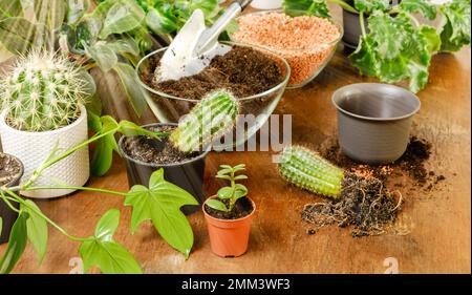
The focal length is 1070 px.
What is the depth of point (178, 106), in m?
1.241
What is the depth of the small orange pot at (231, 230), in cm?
110.2
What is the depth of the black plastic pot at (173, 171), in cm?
114.9
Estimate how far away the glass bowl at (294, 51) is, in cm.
138.3
